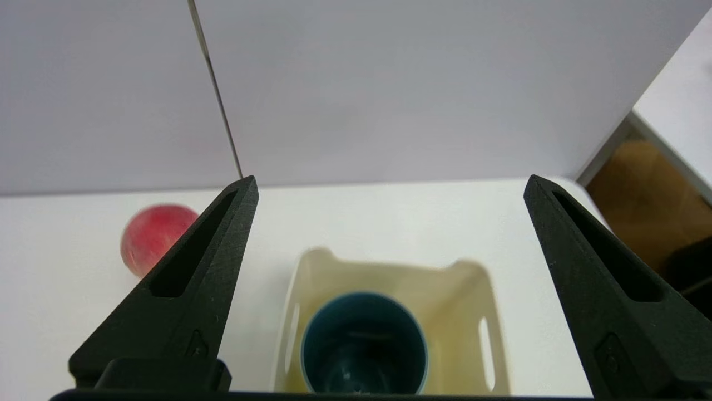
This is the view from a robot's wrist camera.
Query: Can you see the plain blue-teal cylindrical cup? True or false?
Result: True.
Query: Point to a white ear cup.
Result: No white ear cup in view.
